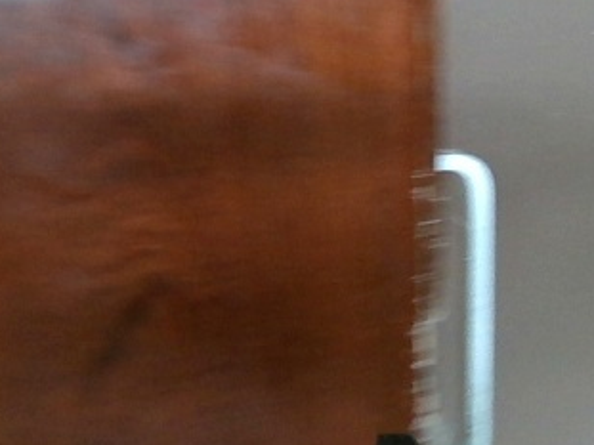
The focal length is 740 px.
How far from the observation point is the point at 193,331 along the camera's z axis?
279 millimetres

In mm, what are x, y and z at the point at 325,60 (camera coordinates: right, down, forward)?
(9, -56, 254)

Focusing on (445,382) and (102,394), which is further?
(445,382)

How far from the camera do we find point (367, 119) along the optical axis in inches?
10.34

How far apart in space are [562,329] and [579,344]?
0.02 metres

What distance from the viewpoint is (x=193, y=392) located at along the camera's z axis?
28.7 centimetres

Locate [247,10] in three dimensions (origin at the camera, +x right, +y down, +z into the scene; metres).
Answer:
(-0.017, -0.071, 0.245)

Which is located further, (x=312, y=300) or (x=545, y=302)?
(x=545, y=302)

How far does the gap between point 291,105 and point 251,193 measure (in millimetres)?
34

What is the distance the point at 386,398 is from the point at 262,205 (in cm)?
9.3

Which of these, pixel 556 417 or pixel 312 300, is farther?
pixel 556 417

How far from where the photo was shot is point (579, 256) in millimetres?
537

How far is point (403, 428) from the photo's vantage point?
0.996ft

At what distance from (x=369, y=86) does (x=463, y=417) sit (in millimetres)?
370

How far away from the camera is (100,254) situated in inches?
10.40

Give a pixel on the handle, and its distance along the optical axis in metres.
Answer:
[480, 316], 0.540 metres

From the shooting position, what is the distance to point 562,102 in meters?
0.50

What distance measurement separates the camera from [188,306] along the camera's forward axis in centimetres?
27.5
